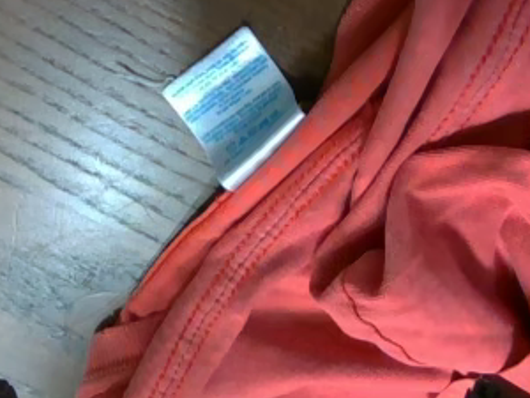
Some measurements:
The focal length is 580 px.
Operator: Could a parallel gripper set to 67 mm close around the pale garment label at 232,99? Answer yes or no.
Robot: Yes.
